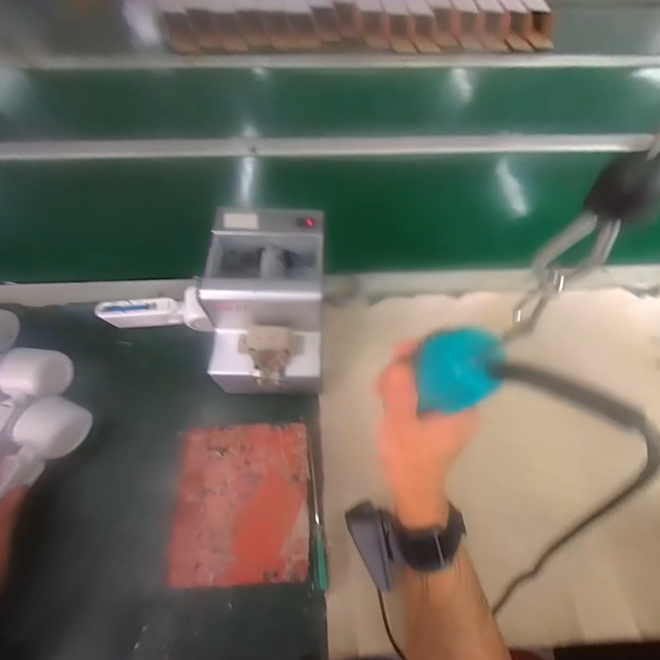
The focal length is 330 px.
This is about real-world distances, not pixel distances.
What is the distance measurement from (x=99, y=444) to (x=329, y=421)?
27.9 centimetres

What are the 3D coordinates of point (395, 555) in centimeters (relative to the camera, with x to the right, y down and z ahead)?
(5.7, 19.4, 28.7)

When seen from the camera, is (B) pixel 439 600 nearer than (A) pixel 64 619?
Yes

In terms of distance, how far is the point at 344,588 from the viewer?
337 mm

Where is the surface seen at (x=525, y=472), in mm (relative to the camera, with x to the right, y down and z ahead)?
(204, 149, 348)

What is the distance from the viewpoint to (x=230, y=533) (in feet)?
1.064

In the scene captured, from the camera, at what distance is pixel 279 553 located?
315mm

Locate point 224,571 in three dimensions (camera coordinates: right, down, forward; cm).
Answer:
(-9.8, 22.5, 31.0)

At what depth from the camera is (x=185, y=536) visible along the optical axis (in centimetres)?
32.0

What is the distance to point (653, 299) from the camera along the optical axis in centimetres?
49.6

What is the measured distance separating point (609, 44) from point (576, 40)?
0.309 ft

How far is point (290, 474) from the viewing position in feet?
1.152

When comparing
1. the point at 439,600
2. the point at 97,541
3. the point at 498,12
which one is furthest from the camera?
the point at 498,12

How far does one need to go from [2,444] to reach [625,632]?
2.091 feet

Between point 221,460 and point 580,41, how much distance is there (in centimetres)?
157.5

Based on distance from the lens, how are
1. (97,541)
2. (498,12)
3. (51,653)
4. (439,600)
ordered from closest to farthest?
(439,600) → (51,653) → (97,541) → (498,12)

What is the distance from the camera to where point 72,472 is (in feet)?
1.254

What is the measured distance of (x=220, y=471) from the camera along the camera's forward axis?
13.74 inches

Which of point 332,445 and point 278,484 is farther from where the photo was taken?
point 332,445

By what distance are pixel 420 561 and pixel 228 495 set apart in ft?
0.629

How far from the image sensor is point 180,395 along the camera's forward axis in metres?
0.475

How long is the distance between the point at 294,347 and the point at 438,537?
0.217 meters
